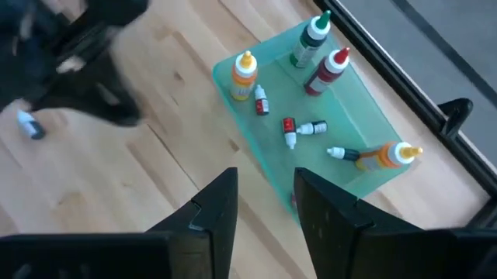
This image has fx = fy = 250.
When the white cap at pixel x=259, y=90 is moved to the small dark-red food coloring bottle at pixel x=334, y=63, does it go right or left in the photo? right
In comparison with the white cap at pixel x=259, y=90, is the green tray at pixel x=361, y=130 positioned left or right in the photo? right
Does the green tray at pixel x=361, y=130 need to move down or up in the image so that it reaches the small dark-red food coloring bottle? up
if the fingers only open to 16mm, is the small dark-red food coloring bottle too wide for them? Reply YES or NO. YES.
